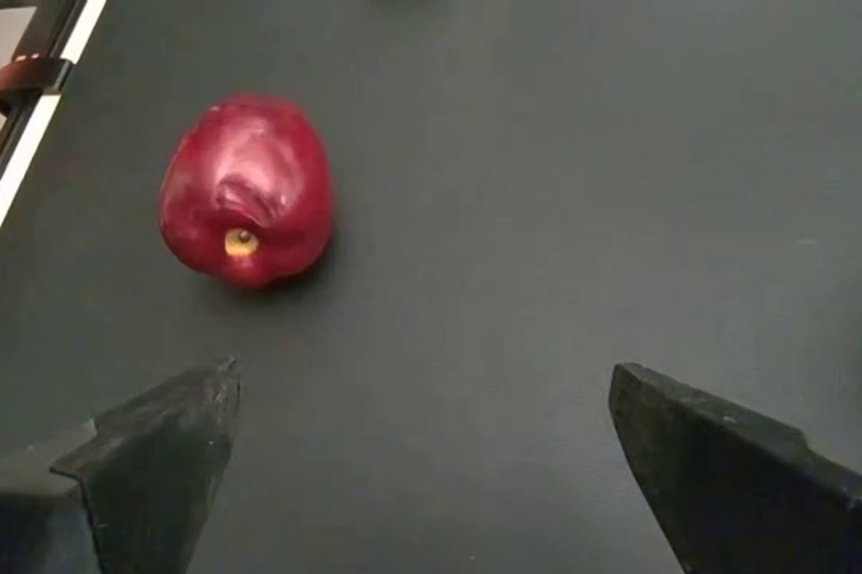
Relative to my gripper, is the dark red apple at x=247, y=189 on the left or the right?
Left.
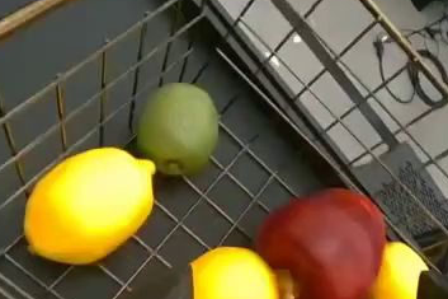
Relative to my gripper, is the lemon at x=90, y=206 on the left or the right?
Left.
